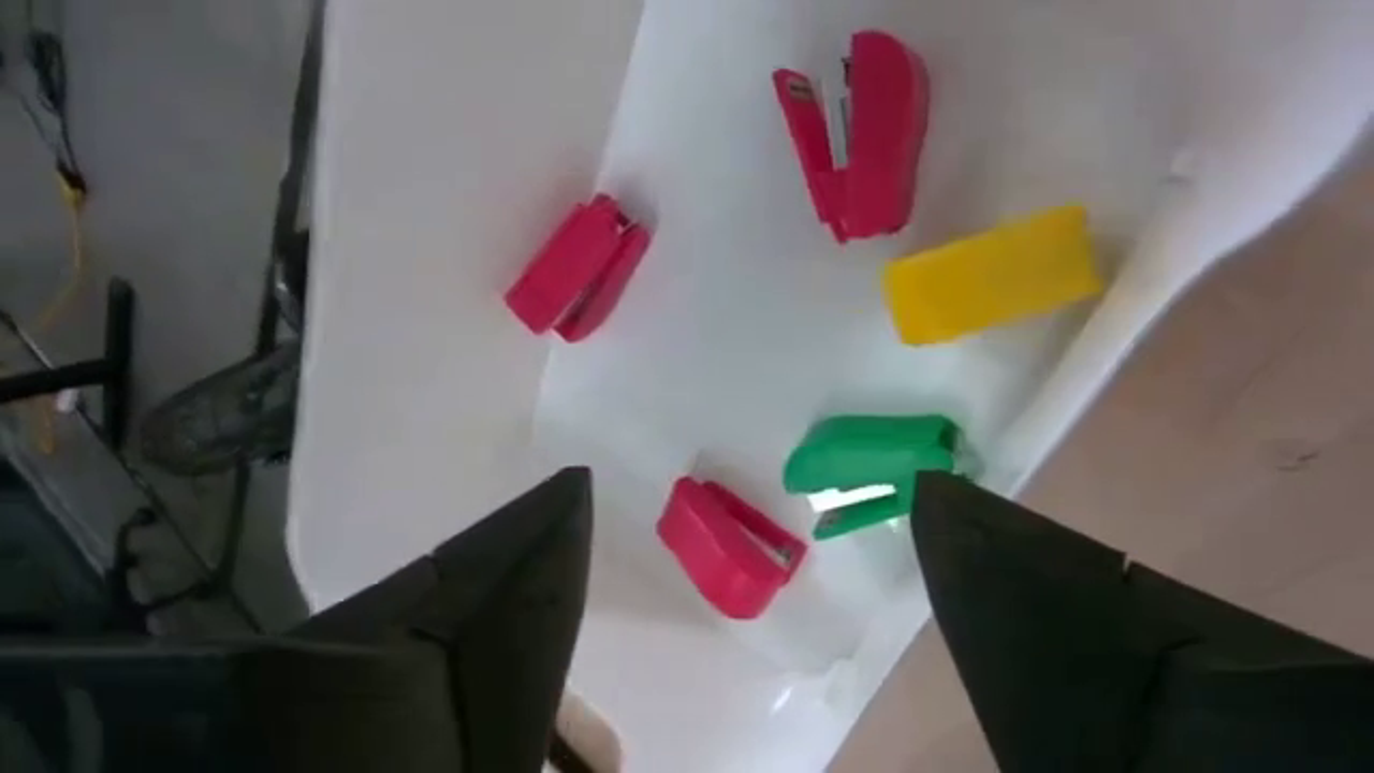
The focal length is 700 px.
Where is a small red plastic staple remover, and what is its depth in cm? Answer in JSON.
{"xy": [565, 290], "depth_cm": 18.6}
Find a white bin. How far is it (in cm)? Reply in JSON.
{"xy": [1171, 110], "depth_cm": 12.8}
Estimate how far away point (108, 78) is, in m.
2.052
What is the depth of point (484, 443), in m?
0.206
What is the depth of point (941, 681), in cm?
18.5
